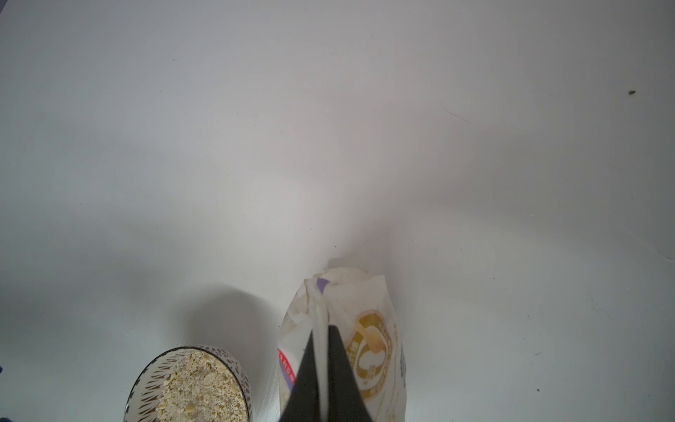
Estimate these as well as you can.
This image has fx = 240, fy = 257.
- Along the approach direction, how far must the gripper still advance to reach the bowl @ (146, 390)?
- The bowl @ (146, 390) is 2.4 inches ahead.
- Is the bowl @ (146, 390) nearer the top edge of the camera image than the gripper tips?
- No.
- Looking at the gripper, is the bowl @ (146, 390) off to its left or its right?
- The bowl @ (146, 390)? left.
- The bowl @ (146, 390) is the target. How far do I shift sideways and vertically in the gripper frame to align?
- The gripper should go 6.6 inches left and 5.9 inches down.
